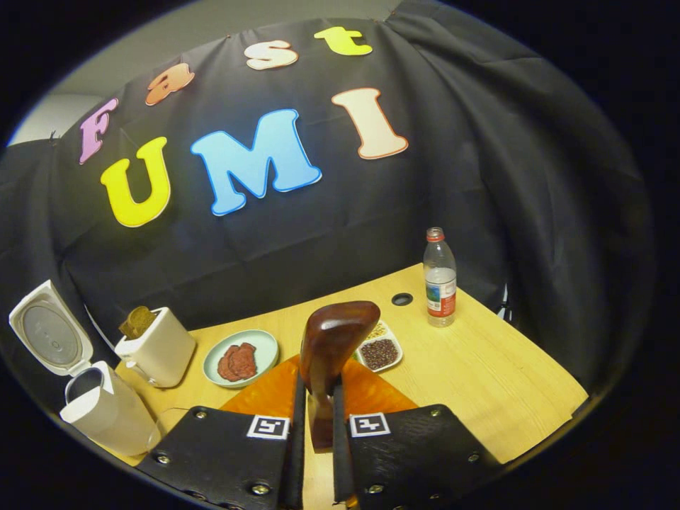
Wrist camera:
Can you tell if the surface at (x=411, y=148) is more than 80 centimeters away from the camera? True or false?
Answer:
False.
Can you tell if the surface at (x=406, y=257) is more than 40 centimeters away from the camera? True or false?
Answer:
True.
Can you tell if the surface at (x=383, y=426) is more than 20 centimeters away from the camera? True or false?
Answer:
False.
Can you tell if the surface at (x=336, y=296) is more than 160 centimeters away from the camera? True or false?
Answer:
False.
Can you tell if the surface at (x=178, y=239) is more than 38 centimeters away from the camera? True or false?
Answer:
True.
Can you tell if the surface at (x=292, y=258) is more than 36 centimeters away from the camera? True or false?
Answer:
True.
